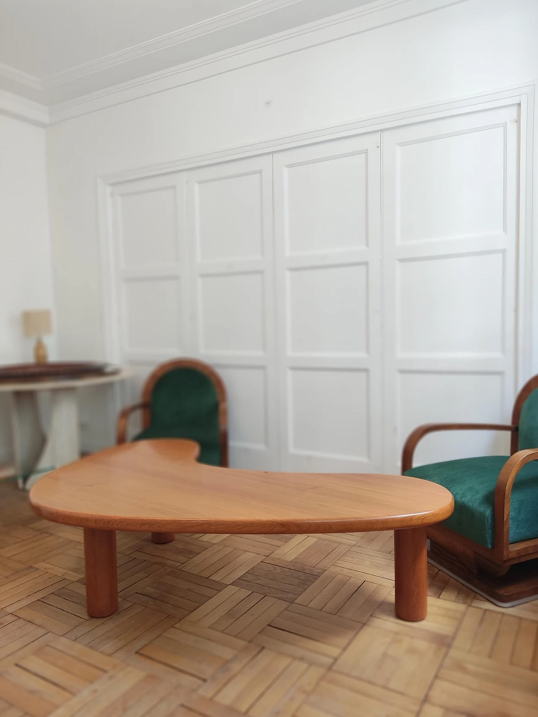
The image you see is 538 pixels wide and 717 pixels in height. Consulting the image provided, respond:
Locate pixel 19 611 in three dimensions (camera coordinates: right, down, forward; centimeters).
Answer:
(-94, 95, 206)

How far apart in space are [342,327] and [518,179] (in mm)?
1226

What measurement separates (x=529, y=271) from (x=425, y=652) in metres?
1.90

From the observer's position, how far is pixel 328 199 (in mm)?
3317

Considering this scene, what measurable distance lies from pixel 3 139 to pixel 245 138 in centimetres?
202

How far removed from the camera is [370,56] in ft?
10.1

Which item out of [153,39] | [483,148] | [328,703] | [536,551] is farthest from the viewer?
[153,39]

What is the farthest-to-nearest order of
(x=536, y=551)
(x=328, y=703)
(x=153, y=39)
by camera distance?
(x=153, y=39) > (x=536, y=551) > (x=328, y=703)

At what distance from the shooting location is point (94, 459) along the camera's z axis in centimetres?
253

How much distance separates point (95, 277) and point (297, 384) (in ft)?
6.36

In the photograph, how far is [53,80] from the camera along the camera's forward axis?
396 cm

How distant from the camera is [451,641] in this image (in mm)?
1785

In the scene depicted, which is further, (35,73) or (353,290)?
(35,73)

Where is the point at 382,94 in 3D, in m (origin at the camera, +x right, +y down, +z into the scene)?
(0.64, -1.48, 3.08)

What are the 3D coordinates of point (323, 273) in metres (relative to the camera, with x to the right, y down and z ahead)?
(0.33, -0.52, 3.38)

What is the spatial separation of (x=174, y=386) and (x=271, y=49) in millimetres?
2219

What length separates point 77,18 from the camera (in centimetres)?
320

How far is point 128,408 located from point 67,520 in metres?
1.78

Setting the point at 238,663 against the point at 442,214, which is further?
the point at 442,214

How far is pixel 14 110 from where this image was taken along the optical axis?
4.17 m

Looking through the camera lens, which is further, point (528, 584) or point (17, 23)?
point (17, 23)

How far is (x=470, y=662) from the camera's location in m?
1.68

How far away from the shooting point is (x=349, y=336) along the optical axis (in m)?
3.32
